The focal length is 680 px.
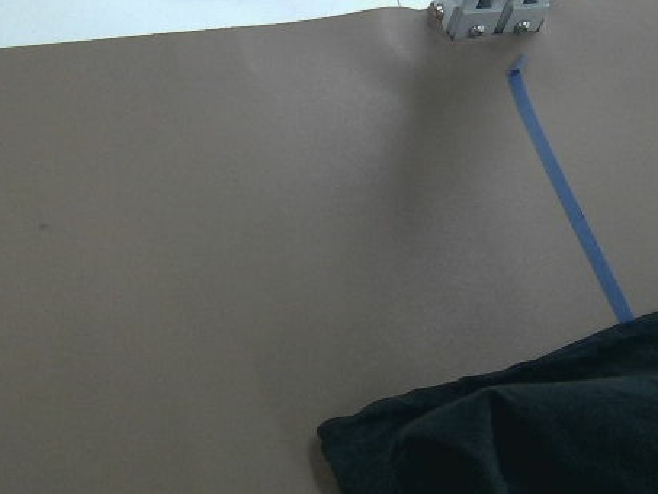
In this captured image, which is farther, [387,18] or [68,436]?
[387,18]

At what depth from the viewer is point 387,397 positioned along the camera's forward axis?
314mm

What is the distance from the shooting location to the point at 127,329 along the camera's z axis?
0.313m

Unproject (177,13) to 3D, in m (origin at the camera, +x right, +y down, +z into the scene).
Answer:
(-0.122, -0.188, 0.551)

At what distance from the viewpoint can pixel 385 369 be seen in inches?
12.61

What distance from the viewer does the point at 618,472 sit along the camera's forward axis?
0.273 metres

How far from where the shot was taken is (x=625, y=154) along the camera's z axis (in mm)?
404

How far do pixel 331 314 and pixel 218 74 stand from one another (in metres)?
0.158

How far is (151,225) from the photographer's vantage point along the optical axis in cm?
33.9

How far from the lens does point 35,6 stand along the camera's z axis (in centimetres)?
53.3

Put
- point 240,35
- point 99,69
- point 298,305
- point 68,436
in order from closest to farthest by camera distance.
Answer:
point 68,436, point 298,305, point 99,69, point 240,35

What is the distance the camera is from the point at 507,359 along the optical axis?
33.1 cm

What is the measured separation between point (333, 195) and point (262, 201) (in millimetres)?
38

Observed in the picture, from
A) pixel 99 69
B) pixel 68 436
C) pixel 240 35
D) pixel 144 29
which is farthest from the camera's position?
pixel 144 29

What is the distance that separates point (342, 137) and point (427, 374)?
0.465 feet

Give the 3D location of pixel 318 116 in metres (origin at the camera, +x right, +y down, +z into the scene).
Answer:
(-0.006, -0.074, 0.385)

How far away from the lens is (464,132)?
0.394m

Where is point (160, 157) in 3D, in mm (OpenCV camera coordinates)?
(-89, -47, 358)

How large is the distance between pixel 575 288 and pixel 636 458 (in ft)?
0.344

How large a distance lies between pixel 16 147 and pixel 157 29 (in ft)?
0.745

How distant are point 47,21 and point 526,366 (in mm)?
439

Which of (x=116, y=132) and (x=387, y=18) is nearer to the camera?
(x=116, y=132)
